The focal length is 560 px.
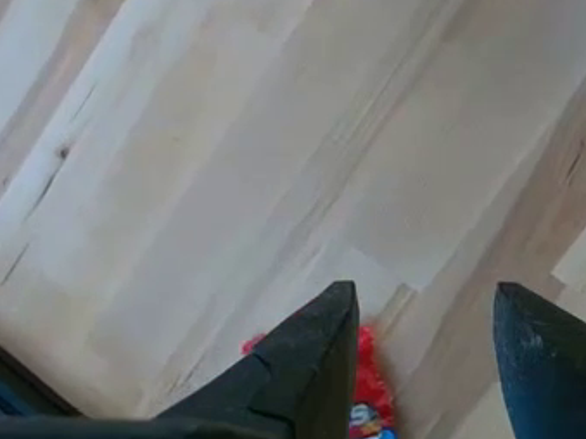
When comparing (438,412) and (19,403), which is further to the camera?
(19,403)

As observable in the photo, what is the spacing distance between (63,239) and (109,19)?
0.126 meters

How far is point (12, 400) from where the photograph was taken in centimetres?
33.1

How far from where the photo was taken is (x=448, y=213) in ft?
0.905

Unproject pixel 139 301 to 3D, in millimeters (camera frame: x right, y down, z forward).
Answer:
(-84, 46, 329)

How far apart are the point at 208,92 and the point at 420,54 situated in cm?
11.5

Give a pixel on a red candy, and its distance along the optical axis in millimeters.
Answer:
[369,415], 276 millimeters

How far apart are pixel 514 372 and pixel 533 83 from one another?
0.691ft

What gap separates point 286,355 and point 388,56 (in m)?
0.235

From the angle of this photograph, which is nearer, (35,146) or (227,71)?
(227,71)

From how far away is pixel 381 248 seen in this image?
0.287m

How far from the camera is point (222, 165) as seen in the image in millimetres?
310

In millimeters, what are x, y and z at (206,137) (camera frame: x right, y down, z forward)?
(-45, -44, 312)

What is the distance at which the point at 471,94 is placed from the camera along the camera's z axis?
26.9 cm

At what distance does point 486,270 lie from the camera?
0.272m

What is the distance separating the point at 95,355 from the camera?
0.338m

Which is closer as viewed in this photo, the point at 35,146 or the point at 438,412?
the point at 438,412

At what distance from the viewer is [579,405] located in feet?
0.219
